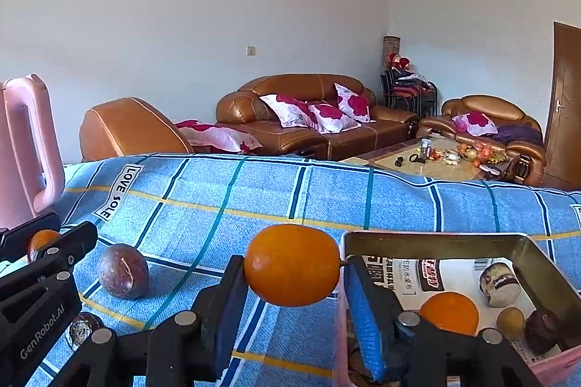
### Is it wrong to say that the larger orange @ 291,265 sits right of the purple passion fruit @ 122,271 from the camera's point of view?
no

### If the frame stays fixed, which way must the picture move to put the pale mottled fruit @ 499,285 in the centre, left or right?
left

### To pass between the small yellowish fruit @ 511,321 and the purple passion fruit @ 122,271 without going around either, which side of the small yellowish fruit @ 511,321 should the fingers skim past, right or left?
left

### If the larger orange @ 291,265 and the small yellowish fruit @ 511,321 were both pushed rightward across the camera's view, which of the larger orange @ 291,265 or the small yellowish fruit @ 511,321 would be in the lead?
the small yellowish fruit

